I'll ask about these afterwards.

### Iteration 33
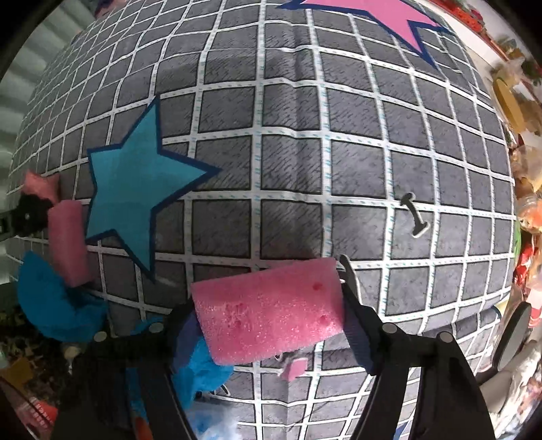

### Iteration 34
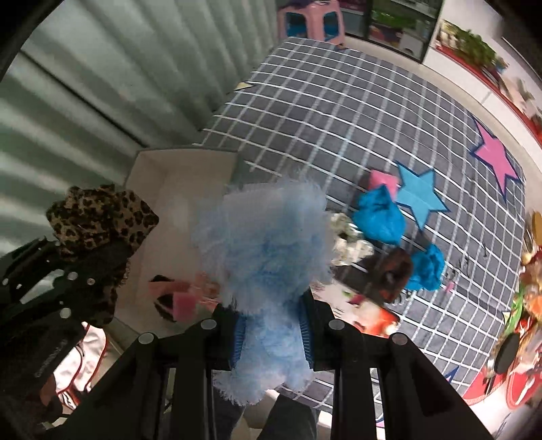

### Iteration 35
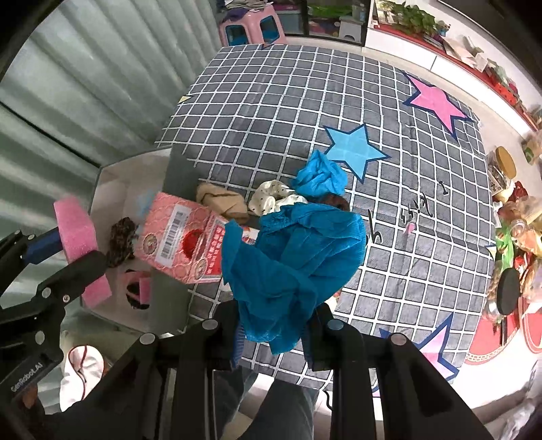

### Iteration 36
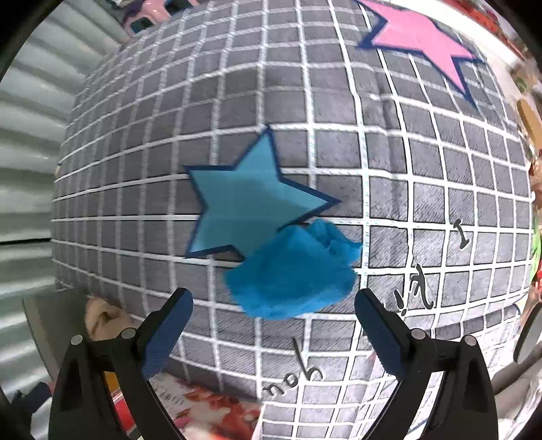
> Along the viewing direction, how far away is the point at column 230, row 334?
The point at column 230, row 334 sits about 16.8 centimeters away.
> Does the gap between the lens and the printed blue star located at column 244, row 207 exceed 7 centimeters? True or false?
true
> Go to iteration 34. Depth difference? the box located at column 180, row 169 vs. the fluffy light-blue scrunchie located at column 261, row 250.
My estimate is 26.6 centimeters.
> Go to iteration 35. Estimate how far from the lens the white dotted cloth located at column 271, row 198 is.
Estimated at 28.5 centimeters.
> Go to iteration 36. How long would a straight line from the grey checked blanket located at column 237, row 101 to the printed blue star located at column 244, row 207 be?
roughly 10.0 centimeters
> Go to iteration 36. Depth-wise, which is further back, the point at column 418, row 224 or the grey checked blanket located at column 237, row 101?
The grey checked blanket located at column 237, row 101 is further away.
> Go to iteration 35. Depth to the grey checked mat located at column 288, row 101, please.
The grey checked mat located at column 288, row 101 sits about 38.2 centimeters away.
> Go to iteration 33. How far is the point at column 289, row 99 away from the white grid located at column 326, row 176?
Roughly 5.9 centimeters.
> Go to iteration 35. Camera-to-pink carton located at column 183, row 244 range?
I'd estimate 18.9 centimeters.
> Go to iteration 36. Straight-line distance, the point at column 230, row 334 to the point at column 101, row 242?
That's roughly 19.9 centimeters.
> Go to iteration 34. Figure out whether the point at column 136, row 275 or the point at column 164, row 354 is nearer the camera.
The closer one is the point at column 164, row 354.
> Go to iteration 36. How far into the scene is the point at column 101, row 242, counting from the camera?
Roughly 19.9 centimeters.
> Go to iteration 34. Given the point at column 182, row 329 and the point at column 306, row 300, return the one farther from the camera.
The point at column 182, row 329 is further away.
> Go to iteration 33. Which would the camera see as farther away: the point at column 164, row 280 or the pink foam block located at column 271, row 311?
The point at column 164, row 280, I'd say.
